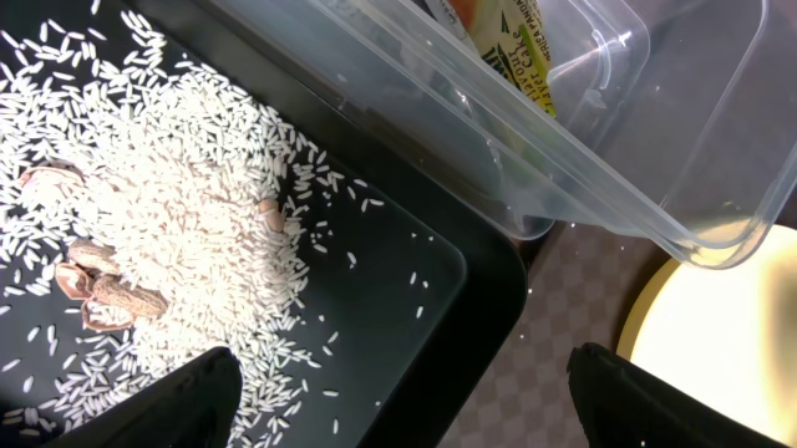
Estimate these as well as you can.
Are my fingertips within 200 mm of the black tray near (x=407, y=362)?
yes
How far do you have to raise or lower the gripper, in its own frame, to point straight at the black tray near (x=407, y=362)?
80 mm down
